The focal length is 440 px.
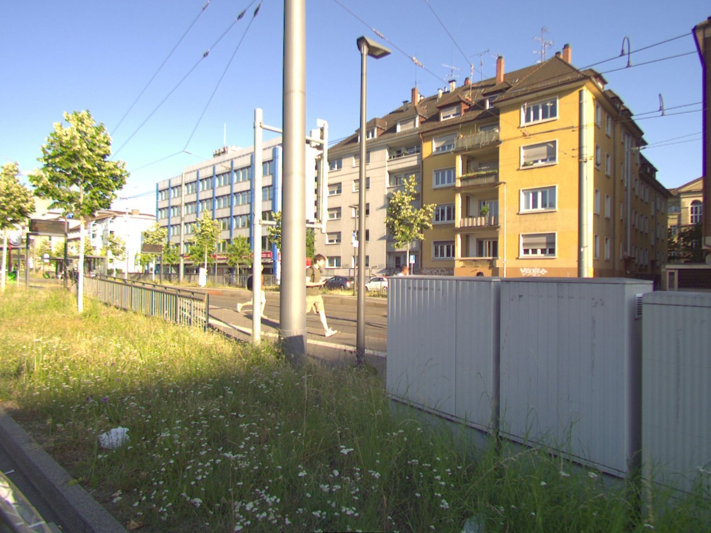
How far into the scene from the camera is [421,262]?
43.0 m

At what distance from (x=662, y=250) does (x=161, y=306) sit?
206 ft

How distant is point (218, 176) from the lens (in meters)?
68.5

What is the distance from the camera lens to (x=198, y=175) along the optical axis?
72245 millimetres

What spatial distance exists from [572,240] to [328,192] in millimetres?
28647

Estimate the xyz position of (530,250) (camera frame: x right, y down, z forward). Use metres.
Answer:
(13.24, -1.15, 33.64)

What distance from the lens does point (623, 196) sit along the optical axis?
38.8 meters

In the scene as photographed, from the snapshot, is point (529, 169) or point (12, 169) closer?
point (12, 169)

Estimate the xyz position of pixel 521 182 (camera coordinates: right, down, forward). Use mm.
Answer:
(12668, -6213, 33979)

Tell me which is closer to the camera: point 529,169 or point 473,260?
point 529,169

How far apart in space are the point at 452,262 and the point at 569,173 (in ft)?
41.3

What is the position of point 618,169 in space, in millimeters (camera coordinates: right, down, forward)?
(22265, -8022, 37671)

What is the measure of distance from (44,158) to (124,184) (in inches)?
74.2

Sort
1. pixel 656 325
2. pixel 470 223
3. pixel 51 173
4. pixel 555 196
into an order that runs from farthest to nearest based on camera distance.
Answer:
pixel 470 223 → pixel 555 196 → pixel 51 173 → pixel 656 325

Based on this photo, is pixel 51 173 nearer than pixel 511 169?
Yes

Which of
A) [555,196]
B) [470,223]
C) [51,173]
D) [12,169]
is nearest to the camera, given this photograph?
[51,173]

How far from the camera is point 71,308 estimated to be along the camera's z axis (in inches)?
450

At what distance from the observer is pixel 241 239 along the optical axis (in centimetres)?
5647

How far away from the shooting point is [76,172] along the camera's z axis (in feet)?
38.4

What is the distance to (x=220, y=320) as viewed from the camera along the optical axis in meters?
12.1

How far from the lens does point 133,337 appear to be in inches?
354

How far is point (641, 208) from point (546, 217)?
20.8 metres

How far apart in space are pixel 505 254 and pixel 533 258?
2.14m
